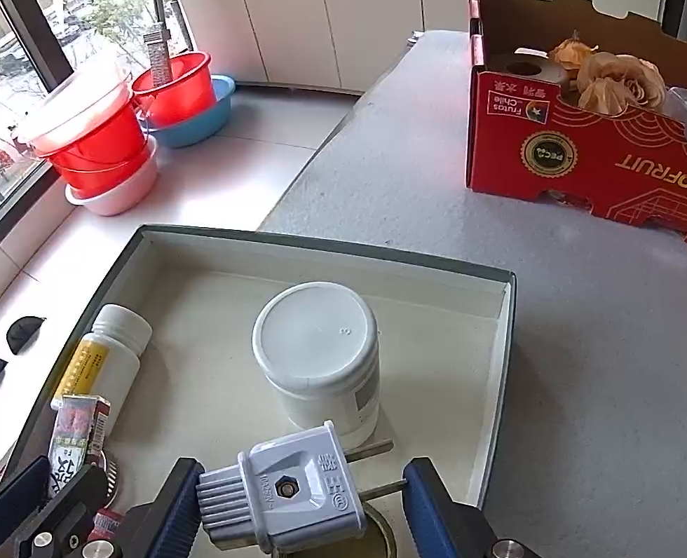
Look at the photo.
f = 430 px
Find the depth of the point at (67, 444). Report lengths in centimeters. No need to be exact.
14
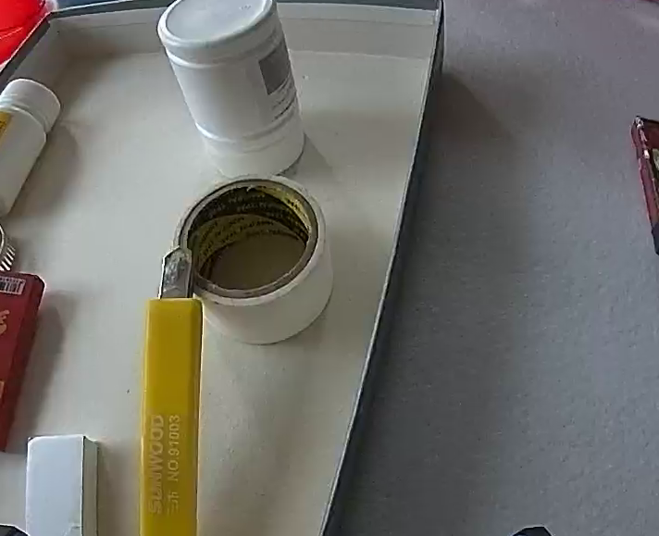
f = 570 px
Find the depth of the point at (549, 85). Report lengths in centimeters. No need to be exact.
24
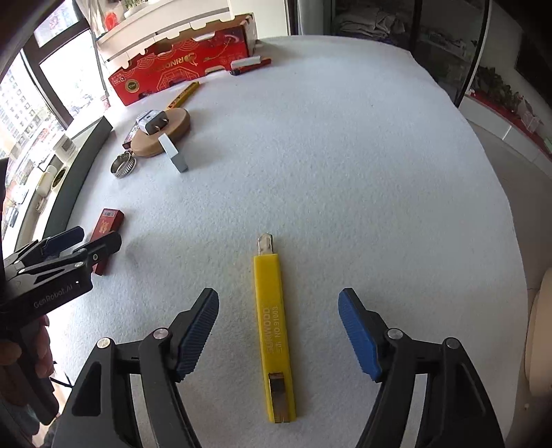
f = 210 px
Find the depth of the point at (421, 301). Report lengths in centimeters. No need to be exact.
12
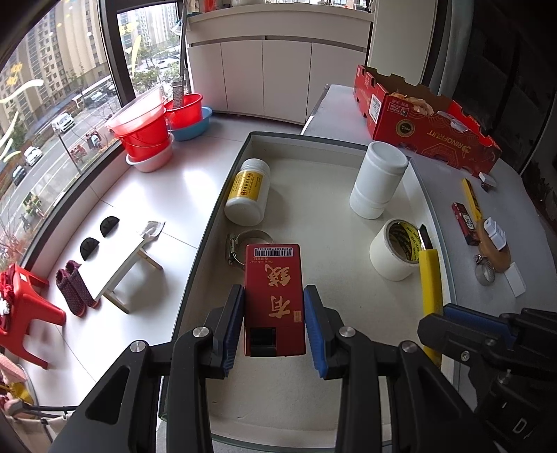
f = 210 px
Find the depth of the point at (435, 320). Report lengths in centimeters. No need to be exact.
8
